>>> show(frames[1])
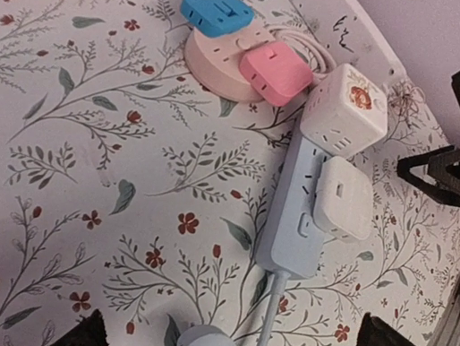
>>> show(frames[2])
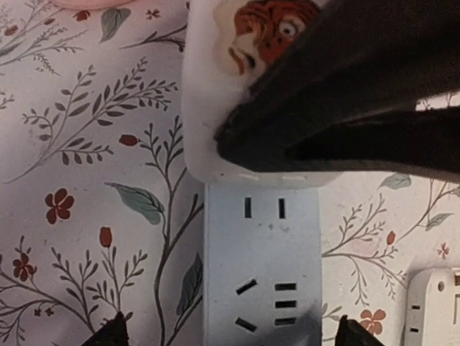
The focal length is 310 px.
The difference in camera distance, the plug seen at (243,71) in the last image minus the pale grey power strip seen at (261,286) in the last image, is -1.7 inches.
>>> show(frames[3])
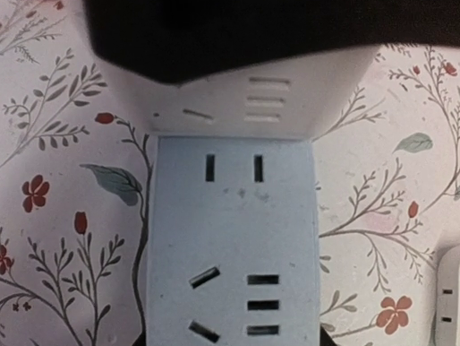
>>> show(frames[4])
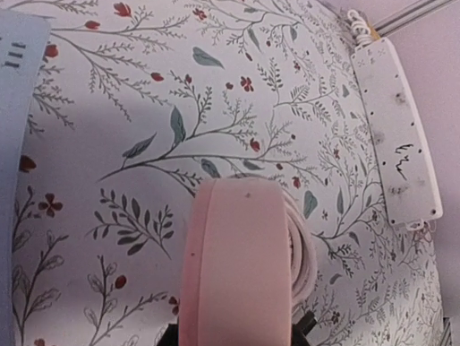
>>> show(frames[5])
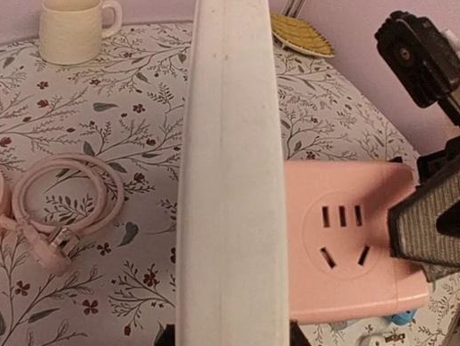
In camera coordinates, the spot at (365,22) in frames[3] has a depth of 1.1 inches.
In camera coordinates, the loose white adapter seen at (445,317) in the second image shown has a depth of 4.9 inches.
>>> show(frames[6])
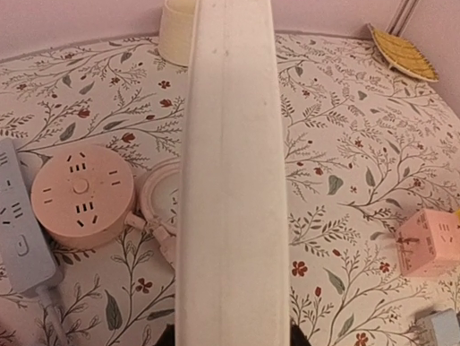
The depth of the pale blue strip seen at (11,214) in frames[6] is 8.9 inches.
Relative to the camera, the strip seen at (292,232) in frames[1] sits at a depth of 8.6 inches.
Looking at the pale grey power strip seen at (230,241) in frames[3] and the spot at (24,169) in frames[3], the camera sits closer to the pale grey power strip seen at (230,241) in frames[3].
